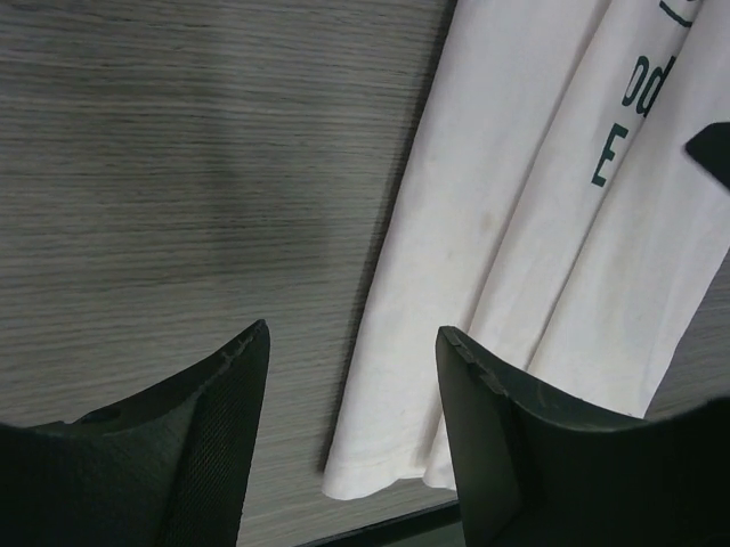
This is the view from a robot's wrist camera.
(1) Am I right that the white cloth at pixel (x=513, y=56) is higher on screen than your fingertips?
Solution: Yes.
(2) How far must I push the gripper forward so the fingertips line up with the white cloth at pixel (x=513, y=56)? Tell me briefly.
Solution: Roughly 10cm ahead of the tips.
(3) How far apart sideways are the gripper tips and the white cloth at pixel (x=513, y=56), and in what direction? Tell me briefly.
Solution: Estimate: 7cm to the right.
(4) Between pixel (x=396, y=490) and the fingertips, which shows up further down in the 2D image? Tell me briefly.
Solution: Pixel (x=396, y=490) is further down in the 2D image.
